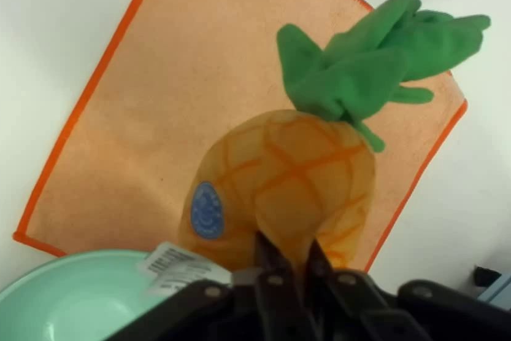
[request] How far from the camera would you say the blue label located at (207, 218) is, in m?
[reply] 0.173 metres
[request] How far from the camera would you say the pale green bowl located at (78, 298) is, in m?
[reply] 0.296 metres
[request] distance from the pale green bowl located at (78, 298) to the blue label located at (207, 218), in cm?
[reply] 15.8 centimetres
